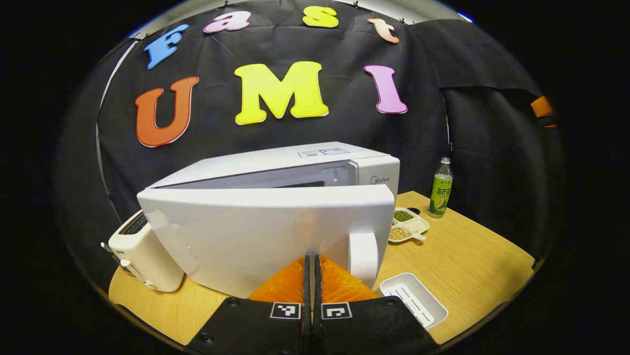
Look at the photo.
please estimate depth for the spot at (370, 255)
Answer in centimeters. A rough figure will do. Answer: In this image, the depth of the spot at (370, 255) is roughly 11 centimeters.
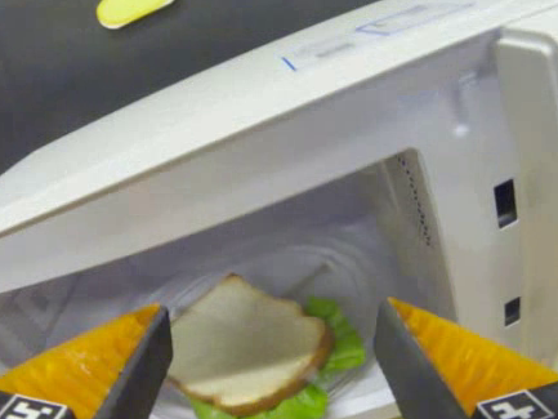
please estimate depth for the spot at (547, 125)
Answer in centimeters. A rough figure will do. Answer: In this image, the depth of the spot at (547, 125) is roughly 11 centimeters.
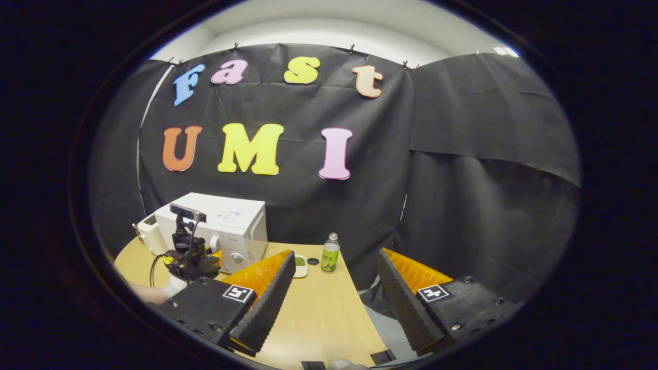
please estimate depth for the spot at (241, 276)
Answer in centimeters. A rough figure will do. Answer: In this image, the depth of the spot at (241, 276) is roughly 9 centimeters.
